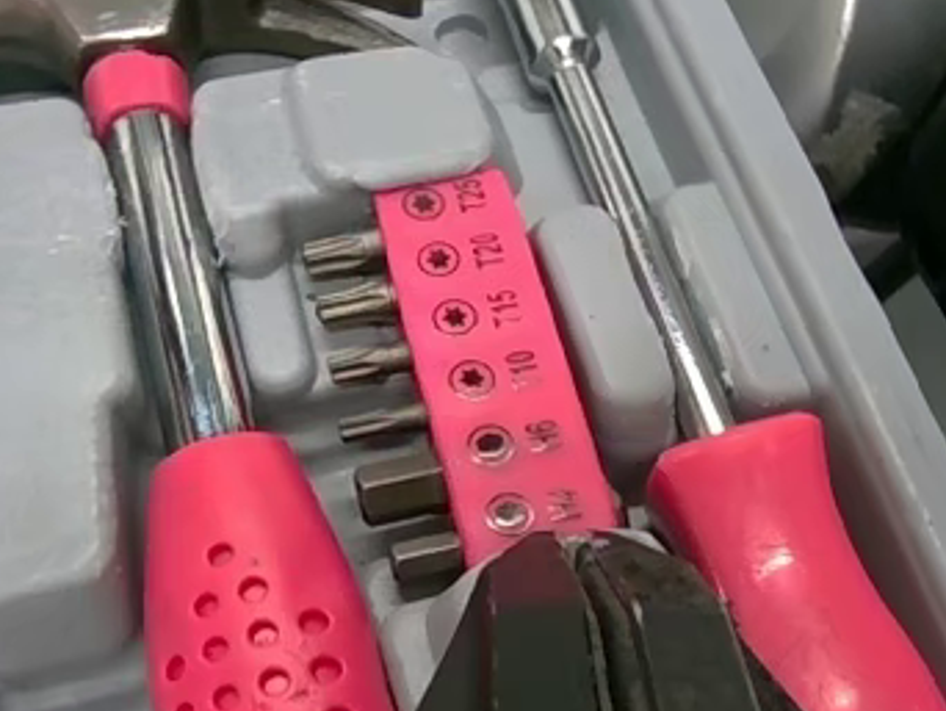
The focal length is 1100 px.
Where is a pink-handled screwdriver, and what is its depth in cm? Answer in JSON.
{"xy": [742, 493], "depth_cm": 10.7}
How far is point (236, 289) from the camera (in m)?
0.113
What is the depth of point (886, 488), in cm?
10.9
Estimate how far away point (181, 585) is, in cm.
9.7
